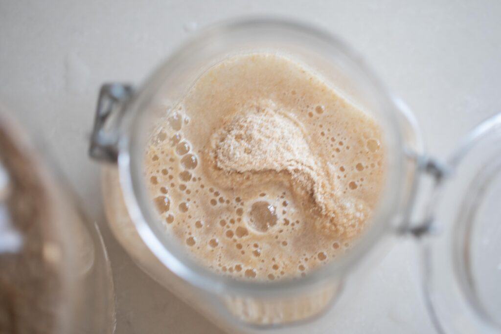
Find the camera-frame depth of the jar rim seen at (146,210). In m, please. Around 0.300 m
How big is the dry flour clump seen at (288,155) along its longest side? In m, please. Around 0.065 m
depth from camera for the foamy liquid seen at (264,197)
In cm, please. Around 33.0 cm
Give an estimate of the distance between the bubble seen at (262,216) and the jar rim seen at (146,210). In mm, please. Around 51 mm
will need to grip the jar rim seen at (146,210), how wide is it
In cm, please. Around 10.1 cm
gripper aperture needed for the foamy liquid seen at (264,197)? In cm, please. Around 9.3 cm
